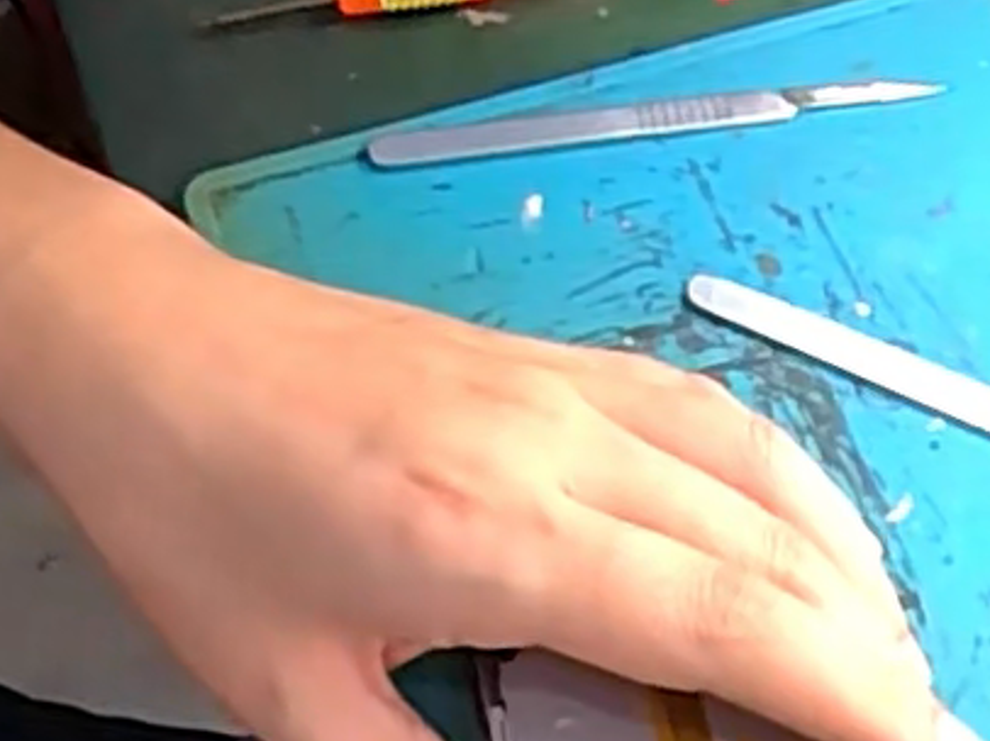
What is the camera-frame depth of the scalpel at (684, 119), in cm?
33.3
